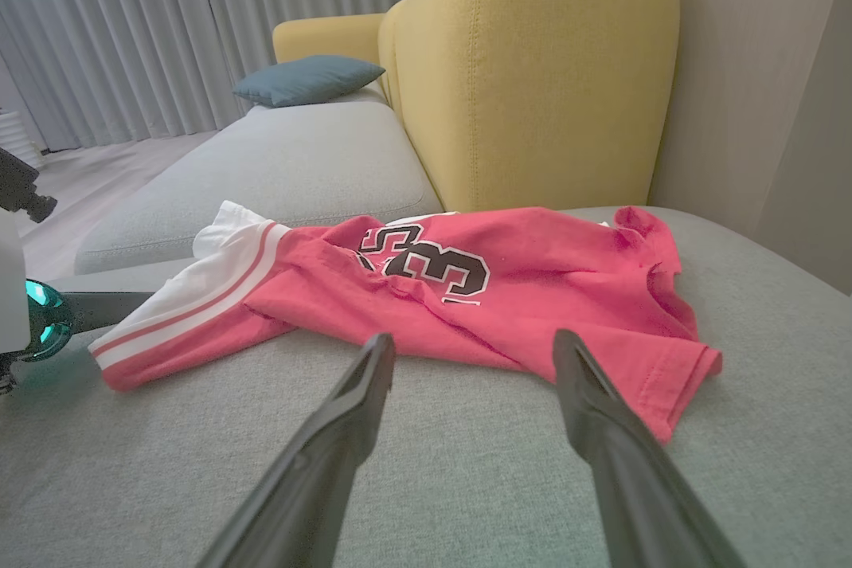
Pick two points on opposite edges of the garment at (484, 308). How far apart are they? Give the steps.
Physical size ≈ 35.1 cm
Endpoints: (170, 279), (696, 329)
Size in the image = √((696 - 170)² + (329 - 279)²) = 528 px
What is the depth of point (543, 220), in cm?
31.0
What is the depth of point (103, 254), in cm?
53.5
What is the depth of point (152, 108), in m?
2.98
